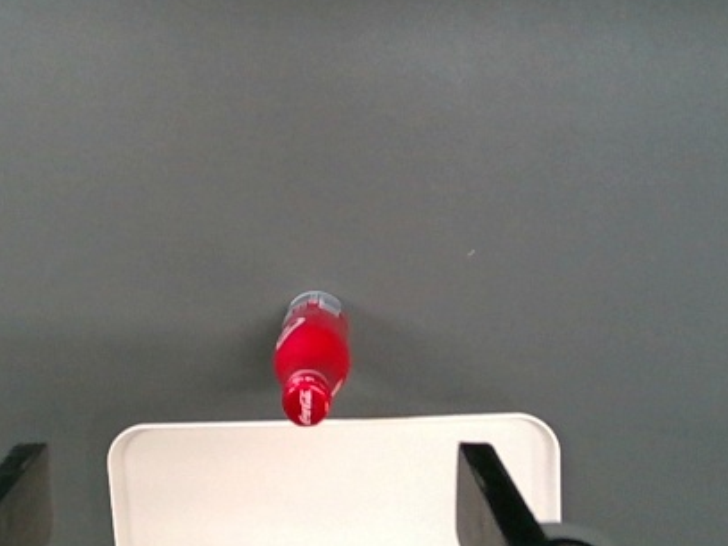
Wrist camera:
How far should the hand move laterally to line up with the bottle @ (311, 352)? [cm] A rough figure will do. Approximately 2 centimeters to the right.
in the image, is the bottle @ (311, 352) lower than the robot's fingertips No.
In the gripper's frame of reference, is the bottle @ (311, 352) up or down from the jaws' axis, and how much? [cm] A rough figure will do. Move the gripper 6 centimeters down.
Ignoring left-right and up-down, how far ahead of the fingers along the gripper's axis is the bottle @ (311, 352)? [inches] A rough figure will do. 10 inches along the approach axis.
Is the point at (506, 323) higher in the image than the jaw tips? Yes.
